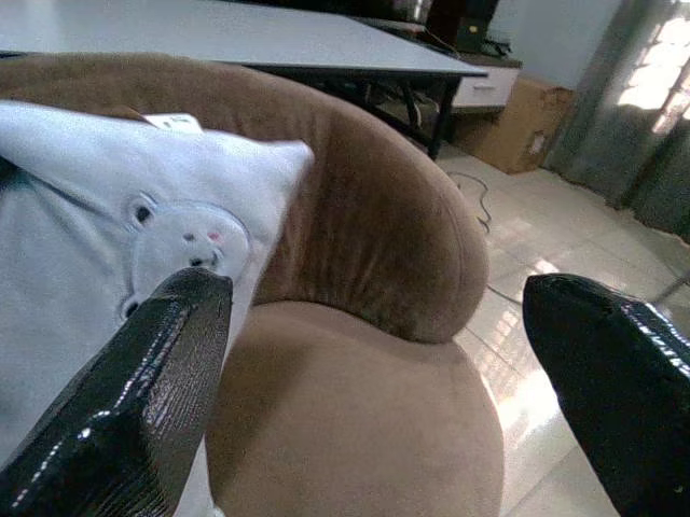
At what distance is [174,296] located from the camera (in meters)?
0.079

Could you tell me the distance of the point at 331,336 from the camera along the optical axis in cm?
64.9

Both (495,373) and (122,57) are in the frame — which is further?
(495,373)

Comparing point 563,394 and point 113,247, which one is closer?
point 563,394

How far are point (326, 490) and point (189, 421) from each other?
0.436 metres

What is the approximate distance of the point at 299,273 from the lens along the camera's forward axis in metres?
0.730

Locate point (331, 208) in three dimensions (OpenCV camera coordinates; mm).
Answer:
(-19, -74, 675)

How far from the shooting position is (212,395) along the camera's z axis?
8.9 cm

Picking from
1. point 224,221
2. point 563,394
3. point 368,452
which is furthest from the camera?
point 368,452

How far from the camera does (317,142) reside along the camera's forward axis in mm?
675

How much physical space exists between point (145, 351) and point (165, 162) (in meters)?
0.259

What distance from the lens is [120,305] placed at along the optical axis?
0.272m

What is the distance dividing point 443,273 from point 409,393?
0.180 m

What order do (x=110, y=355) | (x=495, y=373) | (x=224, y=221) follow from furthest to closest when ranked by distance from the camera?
(x=495, y=373) → (x=224, y=221) → (x=110, y=355)

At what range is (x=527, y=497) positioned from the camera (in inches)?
35.64

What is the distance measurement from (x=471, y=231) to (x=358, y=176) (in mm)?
187

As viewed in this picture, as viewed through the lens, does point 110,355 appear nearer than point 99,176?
Yes

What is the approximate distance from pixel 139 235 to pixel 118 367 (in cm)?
23.1

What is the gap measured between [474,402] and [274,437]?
0.962 ft

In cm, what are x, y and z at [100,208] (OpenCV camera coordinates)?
(-14.5, -2.8, 25.9)

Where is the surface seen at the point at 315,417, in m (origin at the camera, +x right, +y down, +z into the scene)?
(-0.034, 0.193, 0.522)

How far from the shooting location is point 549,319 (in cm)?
9.5

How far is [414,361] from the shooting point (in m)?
0.652
